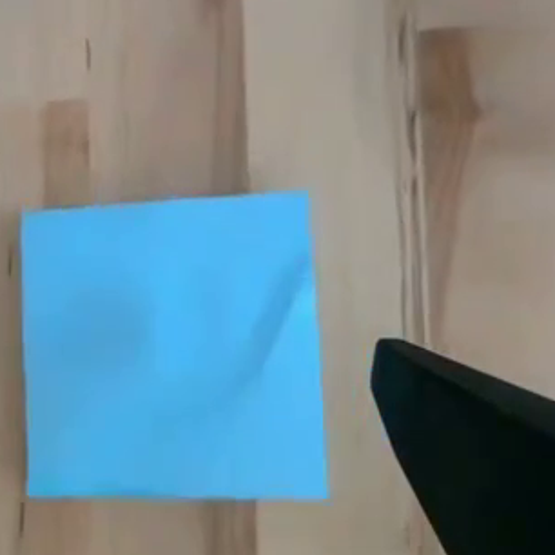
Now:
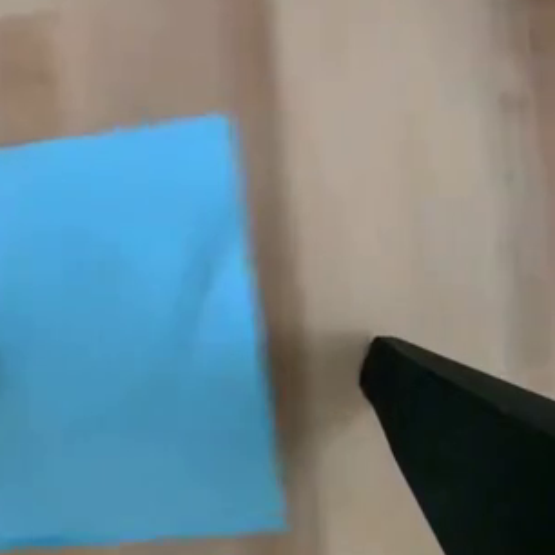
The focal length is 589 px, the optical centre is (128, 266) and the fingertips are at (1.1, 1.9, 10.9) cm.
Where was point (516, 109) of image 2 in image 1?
[414, 190]
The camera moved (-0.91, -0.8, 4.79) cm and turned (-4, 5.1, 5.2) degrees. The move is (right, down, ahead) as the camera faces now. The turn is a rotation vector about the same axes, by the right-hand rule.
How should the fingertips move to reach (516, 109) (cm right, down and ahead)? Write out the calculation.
Match in image 1: (414, 190)
Lens distortion: small
Without the rotation = (414, 190) rotated by (4, -5.1, -5.2) degrees = (345, 129)
Shift in x = 345 - 516 = -171 px
Pixels from centre = 345 - 128 = 217 px
Depth = (focal length * move right - pixels from centre * move ahead) / shift = (589 * (-0.91) - 217 * 4.79) / (-171) = (-535.99 - 1039.43) / (-171) = -1575.42 / (-171) = 9.2 cm
Right of the camera = (x - centre x) * depth / focal length = (516 - 128) * 9.2 / 589 = 6.1 cm
Down from the camera = (y - centre y) * depth / focal length = (109 - 266) * 9.2 / 589 = -2.5 cm
From the fingertips = (right, down, depth) - fingertips = (6.1, -2.5, 9.2) - (1.1, 1.9, 10.9) = (5.0, -4.4, -1.7) cm
Would closing now pinch that exact spot? no
